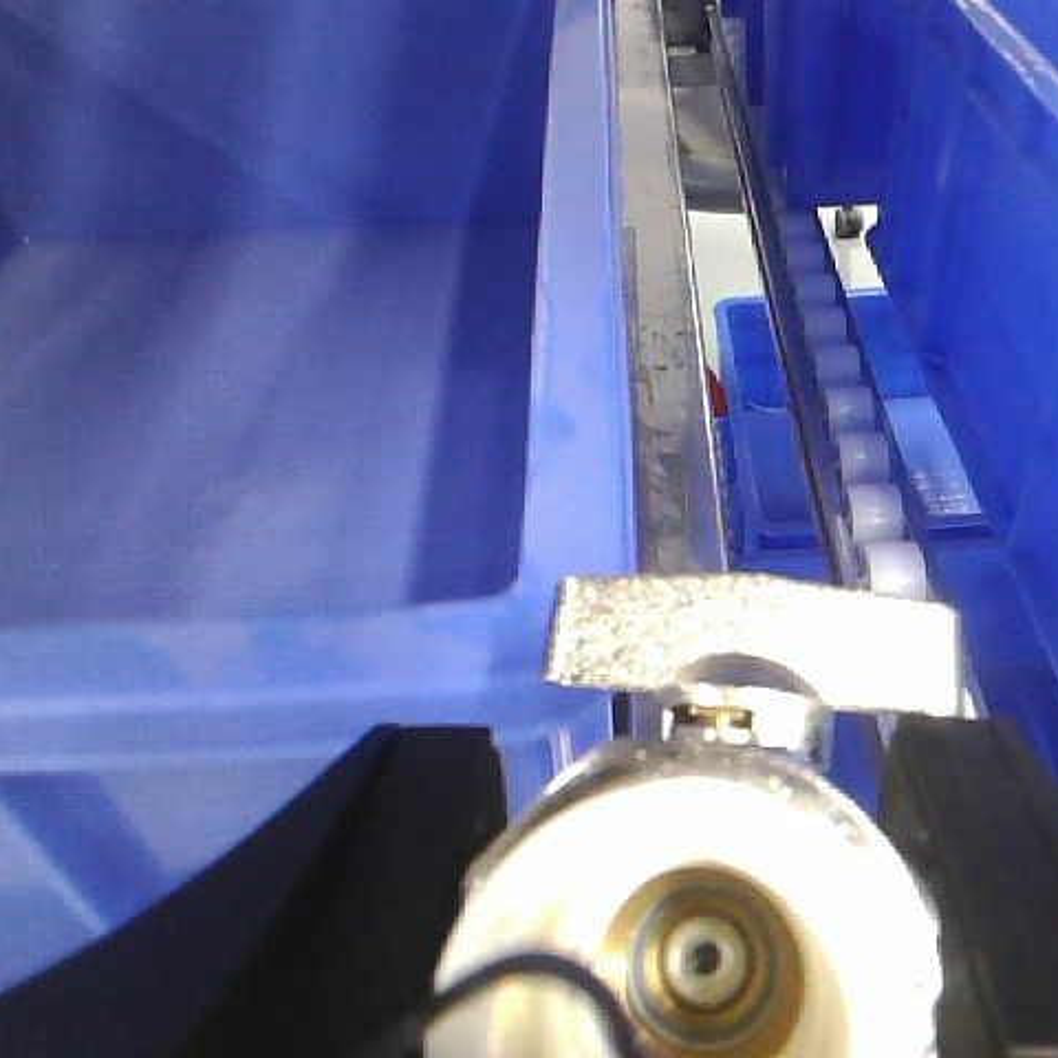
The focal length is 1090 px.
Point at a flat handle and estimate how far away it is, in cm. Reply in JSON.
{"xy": [754, 644], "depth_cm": 12.2}
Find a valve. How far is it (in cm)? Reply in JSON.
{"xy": [699, 959], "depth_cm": 8.8}
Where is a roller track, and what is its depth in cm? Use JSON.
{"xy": [843, 430], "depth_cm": 49.6}
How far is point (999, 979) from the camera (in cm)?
7.3
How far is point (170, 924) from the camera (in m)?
0.076
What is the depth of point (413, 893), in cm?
8.7
